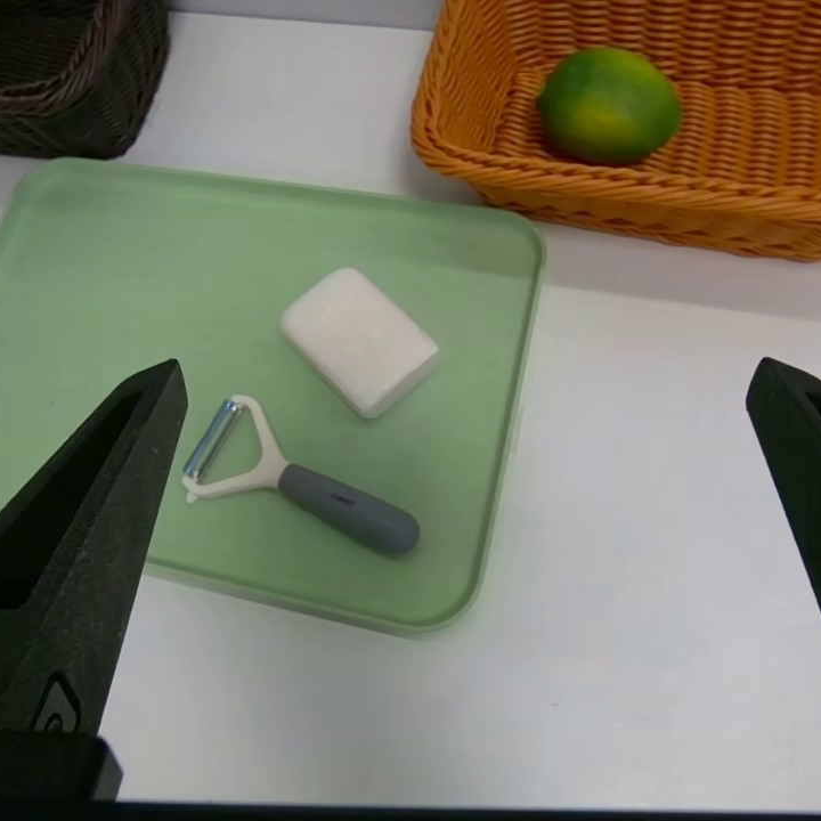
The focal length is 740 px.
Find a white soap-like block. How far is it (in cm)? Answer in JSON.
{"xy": [351, 332], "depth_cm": 43.9}
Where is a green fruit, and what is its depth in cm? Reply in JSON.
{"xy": [609, 106], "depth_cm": 42.5}
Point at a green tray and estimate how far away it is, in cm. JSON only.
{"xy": [148, 263], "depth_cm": 50.6}
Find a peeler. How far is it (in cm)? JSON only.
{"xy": [362, 514], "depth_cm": 40.0}
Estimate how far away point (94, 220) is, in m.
0.525
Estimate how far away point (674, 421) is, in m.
0.424
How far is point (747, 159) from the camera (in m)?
0.472
